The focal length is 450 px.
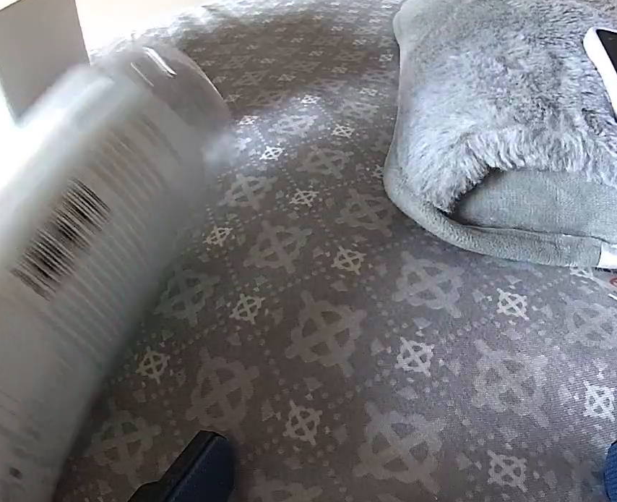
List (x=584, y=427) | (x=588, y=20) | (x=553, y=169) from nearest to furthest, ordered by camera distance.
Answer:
1. (x=584, y=427)
2. (x=553, y=169)
3. (x=588, y=20)

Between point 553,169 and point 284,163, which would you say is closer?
point 553,169

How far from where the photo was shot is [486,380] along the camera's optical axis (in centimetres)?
10.2

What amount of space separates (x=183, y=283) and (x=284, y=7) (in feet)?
1.24

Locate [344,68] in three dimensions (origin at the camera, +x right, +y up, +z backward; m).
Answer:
(0.018, 0.114, -0.262)

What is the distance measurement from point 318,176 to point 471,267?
7.4 cm

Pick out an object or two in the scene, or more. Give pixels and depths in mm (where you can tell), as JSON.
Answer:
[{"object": "blurred white barcoded bottle", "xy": [46, 267]}, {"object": "grey patterned cloth", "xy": [415, 398], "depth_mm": 103}, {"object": "grey fluffy pouch", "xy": [501, 108]}]

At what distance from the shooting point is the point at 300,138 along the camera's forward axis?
20.1cm

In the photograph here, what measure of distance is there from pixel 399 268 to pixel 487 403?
5.0 cm

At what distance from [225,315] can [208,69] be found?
23.3 centimetres

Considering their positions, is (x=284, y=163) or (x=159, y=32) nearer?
(x=284, y=163)

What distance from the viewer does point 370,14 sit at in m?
0.36

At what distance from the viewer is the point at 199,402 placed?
0.371 feet

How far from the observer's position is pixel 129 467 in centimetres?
10.3

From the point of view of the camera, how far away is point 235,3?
0.48 meters

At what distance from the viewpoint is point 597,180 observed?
113mm

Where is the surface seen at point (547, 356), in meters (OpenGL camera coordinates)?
(0.063, -0.028, -0.103)

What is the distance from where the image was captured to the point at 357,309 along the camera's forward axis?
126mm
